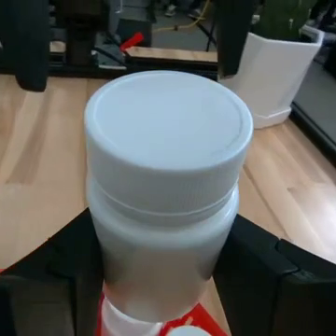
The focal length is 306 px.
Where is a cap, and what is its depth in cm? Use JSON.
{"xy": [167, 140], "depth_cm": 5.6}
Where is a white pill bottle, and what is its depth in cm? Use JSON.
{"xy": [168, 177], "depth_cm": 5.3}
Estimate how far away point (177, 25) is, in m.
3.551
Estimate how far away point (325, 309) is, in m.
0.050
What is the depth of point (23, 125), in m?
0.427
